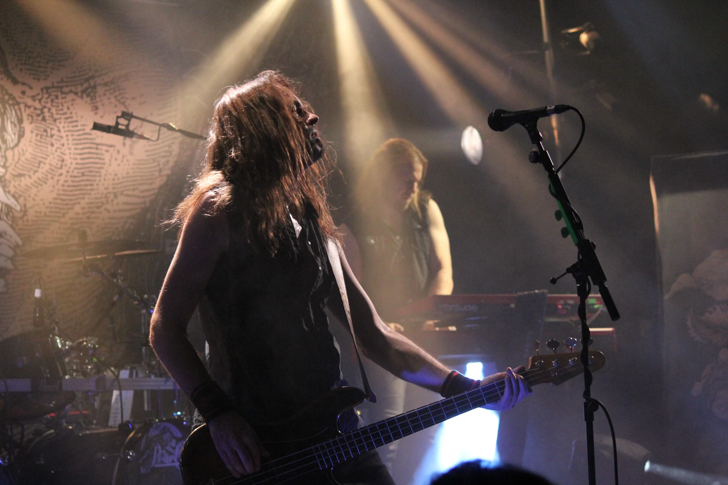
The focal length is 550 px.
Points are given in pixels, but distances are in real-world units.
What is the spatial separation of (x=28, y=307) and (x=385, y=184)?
3.34m

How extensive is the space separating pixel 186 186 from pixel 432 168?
2.56 meters

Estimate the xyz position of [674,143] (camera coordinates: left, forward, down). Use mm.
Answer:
(-2796, 5000, -896)

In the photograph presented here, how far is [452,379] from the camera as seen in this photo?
2.04 metres

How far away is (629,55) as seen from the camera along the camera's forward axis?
508 cm

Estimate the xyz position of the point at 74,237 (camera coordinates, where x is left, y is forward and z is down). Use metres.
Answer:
(2.63, 5.05, -0.04)

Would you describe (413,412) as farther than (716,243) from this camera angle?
No

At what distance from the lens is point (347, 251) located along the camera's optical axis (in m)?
4.25

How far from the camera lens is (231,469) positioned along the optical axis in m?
1.59

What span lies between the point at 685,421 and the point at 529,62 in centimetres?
353

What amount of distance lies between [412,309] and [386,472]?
2014mm

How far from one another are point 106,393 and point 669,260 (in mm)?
5086

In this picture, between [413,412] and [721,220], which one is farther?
[721,220]

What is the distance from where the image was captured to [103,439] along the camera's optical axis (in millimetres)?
4125

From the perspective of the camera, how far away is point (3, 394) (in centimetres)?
414

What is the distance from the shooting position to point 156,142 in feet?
17.6

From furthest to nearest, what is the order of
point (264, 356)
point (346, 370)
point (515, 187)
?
1. point (515, 187)
2. point (346, 370)
3. point (264, 356)

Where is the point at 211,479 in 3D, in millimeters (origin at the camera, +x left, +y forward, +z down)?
(443, 1611, 688)

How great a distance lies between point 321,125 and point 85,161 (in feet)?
7.51

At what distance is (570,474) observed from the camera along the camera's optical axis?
3.95 meters

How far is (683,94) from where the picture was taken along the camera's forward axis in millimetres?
4871

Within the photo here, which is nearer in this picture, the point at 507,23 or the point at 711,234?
the point at 711,234

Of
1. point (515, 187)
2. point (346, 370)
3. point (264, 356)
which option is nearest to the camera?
point (264, 356)
